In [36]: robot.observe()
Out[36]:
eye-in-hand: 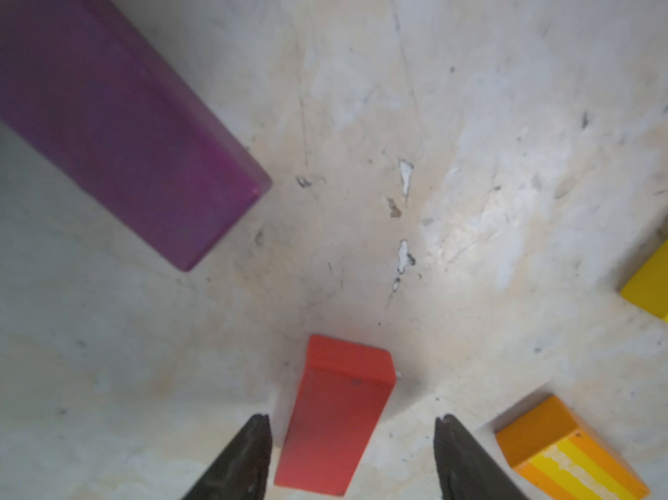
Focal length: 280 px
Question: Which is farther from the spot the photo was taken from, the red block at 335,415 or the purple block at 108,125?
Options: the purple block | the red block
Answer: the red block

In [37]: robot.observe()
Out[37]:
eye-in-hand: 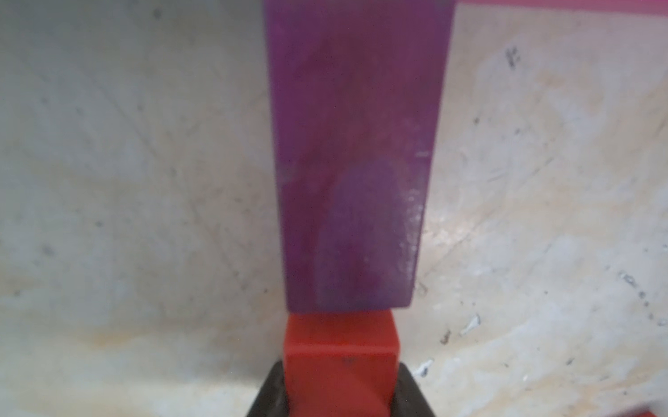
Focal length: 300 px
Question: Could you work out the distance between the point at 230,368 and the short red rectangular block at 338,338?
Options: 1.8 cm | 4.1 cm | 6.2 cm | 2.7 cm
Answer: 4.1 cm

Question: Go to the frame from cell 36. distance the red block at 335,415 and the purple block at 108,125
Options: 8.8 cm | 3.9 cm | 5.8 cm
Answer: 8.8 cm

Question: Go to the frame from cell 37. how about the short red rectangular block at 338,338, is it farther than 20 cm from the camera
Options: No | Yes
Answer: No

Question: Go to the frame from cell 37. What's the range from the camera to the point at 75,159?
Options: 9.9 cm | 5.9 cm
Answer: 5.9 cm

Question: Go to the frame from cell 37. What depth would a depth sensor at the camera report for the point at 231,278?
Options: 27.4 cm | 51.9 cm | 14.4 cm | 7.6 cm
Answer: 7.6 cm

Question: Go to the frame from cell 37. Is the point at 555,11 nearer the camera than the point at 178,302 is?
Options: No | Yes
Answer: Yes

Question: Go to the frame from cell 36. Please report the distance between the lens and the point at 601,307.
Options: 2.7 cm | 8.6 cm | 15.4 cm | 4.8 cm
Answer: 8.6 cm

